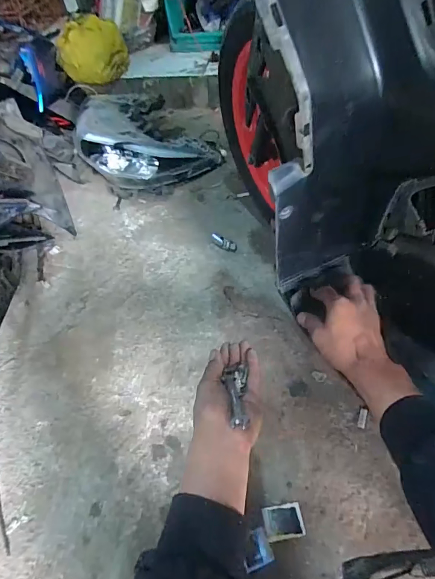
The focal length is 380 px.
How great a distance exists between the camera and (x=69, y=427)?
70.9 centimetres

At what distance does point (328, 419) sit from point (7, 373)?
0.652 metres

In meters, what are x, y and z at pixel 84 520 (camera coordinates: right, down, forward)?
(-0.215, 0.374, 0.610)

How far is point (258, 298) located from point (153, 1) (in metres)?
1.225

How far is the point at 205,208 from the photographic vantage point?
1.079 meters

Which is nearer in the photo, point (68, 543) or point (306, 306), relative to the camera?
point (306, 306)

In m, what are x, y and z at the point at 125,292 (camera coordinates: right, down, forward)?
(-0.220, 0.006, 0.899)

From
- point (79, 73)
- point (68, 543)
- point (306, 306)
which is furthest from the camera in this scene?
point (79, 73)

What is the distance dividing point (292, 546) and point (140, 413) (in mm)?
335

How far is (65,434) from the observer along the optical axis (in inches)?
27.60

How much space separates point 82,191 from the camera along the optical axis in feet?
3.902

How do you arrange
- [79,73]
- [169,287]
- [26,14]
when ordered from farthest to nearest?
[26,14] → [79,73] → [169,287]

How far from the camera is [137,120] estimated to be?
3.655 feet

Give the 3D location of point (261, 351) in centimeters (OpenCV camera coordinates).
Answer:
(9.1, 12.7, 77.8)

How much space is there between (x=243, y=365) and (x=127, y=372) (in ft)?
1.297

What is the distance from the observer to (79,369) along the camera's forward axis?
782 millimetres

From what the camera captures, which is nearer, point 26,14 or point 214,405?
point 214,405

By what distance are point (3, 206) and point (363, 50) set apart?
0.800 metres

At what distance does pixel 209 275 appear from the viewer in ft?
2.977

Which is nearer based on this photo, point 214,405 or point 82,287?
point 214,405

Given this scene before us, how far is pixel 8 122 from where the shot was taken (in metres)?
0.779

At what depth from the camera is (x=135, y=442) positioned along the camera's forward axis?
68.1 cm

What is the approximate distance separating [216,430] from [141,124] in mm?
1000
